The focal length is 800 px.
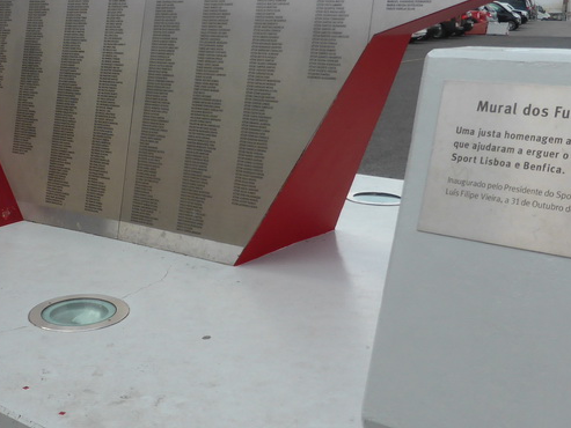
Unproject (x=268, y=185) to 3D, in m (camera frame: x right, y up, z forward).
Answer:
(-0.11, 0.17, 4.68)

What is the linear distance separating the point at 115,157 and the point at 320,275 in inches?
62.4

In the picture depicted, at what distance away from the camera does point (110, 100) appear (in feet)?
17.1

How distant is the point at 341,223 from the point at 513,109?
3.77 m

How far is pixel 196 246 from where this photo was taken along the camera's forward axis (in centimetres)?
494

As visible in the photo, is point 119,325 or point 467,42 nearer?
point 119,325

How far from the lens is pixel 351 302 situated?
171 inches

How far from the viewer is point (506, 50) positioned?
2.14m

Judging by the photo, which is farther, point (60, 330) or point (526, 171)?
point (60, 330)

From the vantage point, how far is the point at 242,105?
474cm

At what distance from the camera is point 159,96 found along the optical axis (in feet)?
16.5

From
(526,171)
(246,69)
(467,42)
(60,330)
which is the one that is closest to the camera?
(526,171)

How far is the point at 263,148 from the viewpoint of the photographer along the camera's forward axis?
4.68 metres

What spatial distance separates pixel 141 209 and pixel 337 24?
1739 millimetres

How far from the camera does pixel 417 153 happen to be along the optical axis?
87.4 inches

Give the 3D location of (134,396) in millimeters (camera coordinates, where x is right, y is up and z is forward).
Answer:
(-599, -724, 3158)

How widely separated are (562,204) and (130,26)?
3696mm

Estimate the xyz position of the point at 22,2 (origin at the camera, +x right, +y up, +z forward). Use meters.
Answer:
(-1.87, 1.51, 5.49)

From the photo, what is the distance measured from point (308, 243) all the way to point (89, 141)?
163 centimetres

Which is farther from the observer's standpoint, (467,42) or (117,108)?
(467,42)

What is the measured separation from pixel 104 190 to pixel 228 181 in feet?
3.25

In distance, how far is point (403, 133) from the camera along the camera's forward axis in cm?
1073

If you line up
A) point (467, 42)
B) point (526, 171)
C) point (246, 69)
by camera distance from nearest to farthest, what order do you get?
point (526, 171), point (246, 69), point (467, 42)
